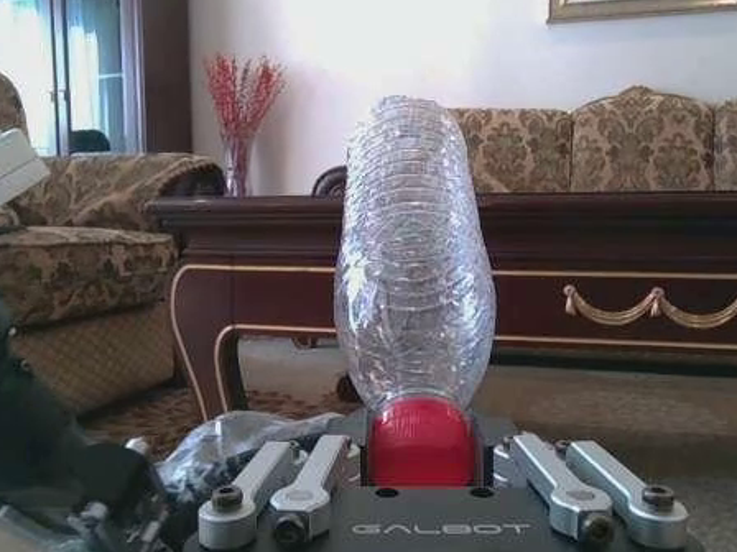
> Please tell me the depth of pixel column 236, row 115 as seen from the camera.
306.8 centimeters.
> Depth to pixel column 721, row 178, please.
236.1 centimeters.
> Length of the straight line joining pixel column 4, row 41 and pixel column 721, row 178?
331.3 centimeters.
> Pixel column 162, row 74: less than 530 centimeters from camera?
Yep.
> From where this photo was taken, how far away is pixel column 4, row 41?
319.9 centimeters.
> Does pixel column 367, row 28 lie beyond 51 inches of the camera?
Yep.
